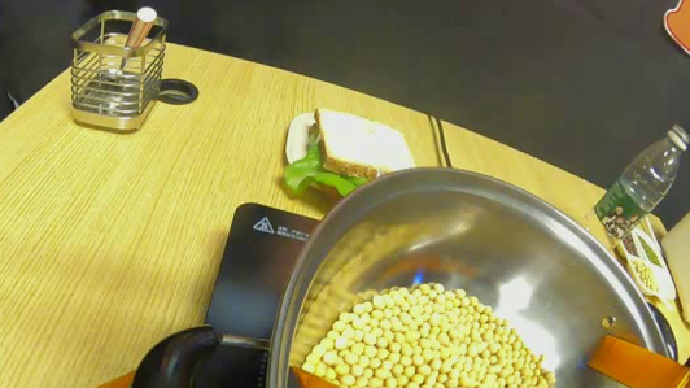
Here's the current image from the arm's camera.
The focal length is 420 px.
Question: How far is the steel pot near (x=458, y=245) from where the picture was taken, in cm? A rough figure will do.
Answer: ~26 cm

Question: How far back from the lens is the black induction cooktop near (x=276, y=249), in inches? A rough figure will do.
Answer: ~10 in

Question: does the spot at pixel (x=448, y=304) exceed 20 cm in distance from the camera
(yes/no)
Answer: Yes

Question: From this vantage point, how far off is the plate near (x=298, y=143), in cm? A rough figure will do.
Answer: ~43 cm

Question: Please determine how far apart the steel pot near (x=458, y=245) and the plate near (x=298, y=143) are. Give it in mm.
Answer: ~231 mm

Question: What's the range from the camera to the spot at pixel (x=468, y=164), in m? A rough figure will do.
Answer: ~0.57 m

